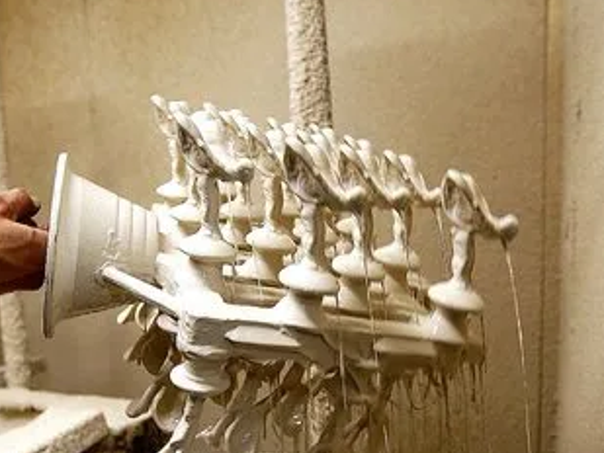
Query: How far would I have to move to get from the white funnel-shaped base @ (92, 247) to the figurine cluster @ (296, 295) in a straight line? Answer in a sentence.
Result: Measured point to point, the white funnel-shaped base @ (92, 247) and the figurine cluster @ (296, 295) are 14.0 cm apart.
